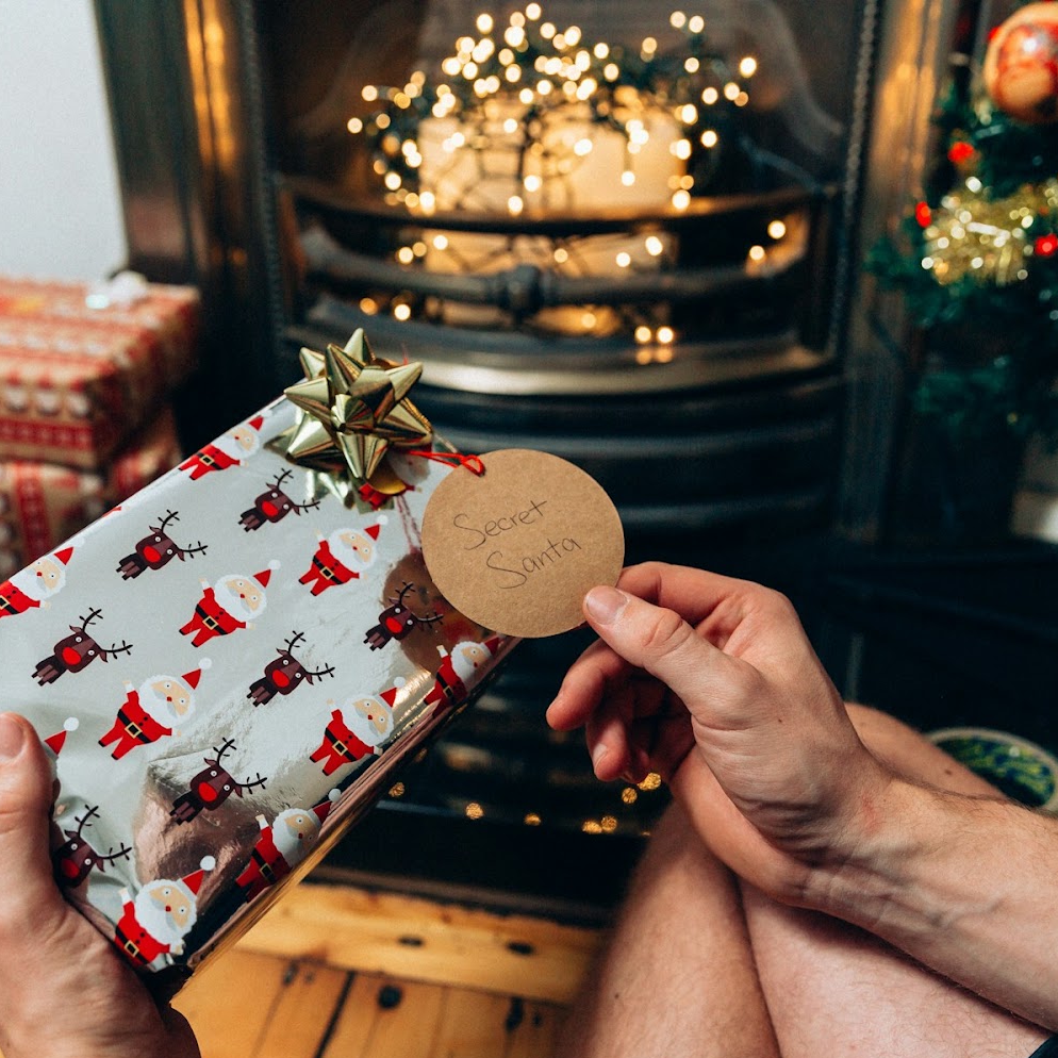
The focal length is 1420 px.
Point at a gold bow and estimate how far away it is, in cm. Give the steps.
Location: (353, 412)
Opposite edges: (333, 344), (379, 489)
Apparent span = sqrt((379 - 333)^2 + (489 - 344)^2) = 152 px
Physical span: about 6.5 cm
Depth = focal length * physical span / apparent span = 1420 * 6.5 / 152 = 60.7 cm
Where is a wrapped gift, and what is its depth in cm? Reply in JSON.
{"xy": [211, 676], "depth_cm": 58.2}
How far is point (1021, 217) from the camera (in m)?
0.879
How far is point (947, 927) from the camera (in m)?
0.570
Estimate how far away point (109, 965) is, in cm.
54.9
